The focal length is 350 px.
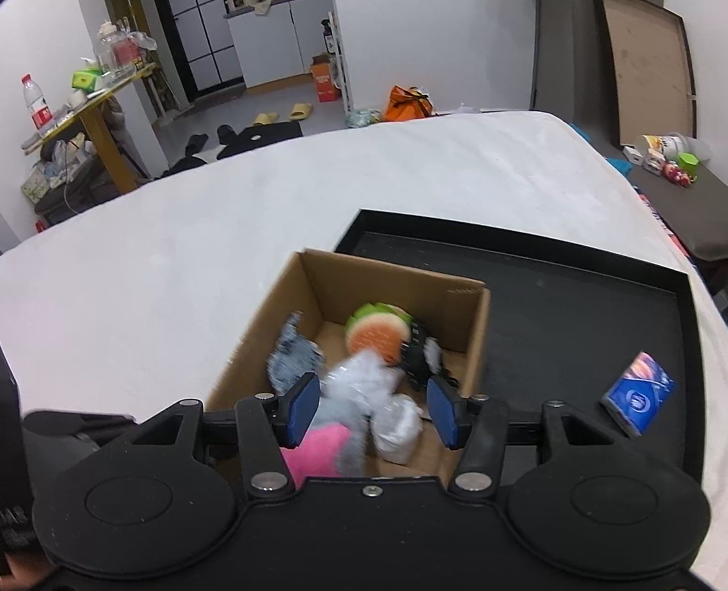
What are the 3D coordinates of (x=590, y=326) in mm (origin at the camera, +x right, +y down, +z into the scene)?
(233, 32, 302)

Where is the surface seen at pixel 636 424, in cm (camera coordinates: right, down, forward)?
(23.6, 11.2, 21.7)

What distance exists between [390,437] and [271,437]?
17.2cm

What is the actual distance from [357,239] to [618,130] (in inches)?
26.86

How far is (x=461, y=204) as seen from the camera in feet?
1.478

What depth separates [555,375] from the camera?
11.11 inches

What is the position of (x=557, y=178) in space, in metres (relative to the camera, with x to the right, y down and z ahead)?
(0.300, -0.184, 0.460)

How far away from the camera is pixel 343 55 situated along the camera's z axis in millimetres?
1273

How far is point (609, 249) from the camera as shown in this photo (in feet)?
1.181

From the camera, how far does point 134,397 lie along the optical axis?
0.336m

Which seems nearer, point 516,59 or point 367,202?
point 367,202

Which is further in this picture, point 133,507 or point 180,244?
point 180,244

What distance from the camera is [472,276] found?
365mm

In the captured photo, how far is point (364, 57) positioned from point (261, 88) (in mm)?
1462

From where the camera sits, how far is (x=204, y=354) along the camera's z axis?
0.359 m

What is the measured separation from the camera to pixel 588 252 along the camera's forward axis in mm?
325

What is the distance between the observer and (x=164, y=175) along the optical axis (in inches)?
50.62

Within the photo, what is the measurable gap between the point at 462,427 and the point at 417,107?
1.471 metres

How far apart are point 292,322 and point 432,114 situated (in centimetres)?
143.5

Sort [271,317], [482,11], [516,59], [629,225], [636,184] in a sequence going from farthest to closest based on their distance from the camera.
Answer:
[516,59], [482,11], [636,184], [629,225], [271,317]

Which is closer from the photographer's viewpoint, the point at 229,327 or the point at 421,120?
the point at 229,327

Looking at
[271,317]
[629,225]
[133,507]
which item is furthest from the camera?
[629,225]

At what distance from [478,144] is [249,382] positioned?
0.532 meters
